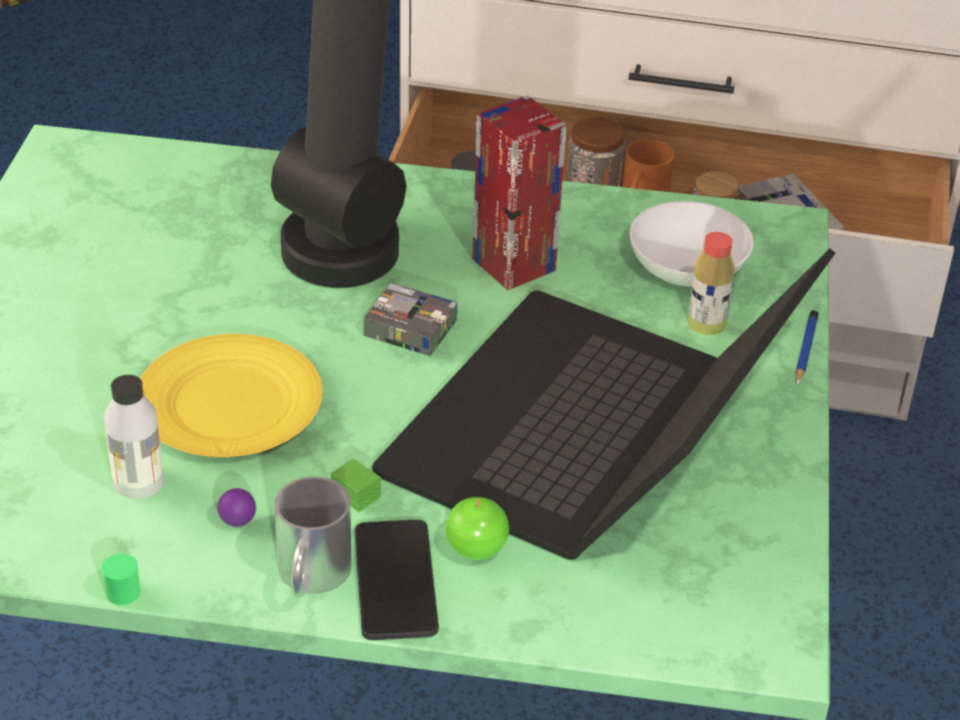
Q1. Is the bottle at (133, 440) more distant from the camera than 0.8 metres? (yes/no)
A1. Yes.

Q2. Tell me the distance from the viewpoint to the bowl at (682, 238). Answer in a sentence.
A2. Its depth is about 2.17 metres.

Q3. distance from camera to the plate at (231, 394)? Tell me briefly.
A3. Depth: 1.94 metres.

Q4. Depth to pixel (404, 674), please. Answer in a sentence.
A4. The depth is 2.58 metres.

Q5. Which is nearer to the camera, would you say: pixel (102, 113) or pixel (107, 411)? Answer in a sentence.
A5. Pixel (107, 411) is closer.

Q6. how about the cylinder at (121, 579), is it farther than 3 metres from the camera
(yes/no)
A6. No.

